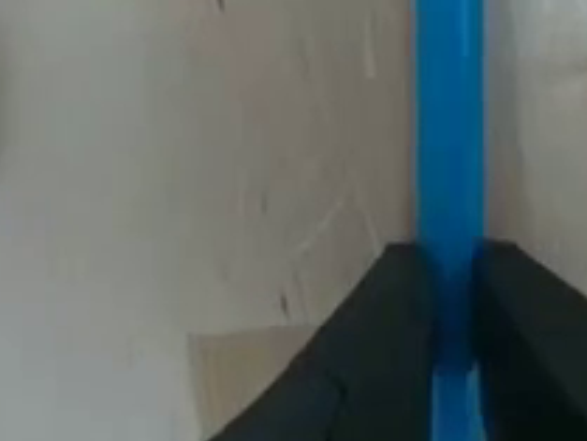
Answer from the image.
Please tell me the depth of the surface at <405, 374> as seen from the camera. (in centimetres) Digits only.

7.4

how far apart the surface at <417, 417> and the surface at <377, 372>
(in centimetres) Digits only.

0.6

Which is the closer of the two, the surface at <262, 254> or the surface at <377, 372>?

surface at <377, 372>

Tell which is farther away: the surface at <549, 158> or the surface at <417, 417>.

surface at <549, 158>

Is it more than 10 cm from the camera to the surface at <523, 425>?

no

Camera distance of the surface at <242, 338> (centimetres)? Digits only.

10.1

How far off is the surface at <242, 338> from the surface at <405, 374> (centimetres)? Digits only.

3.1

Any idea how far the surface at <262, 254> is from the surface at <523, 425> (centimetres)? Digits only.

3.2

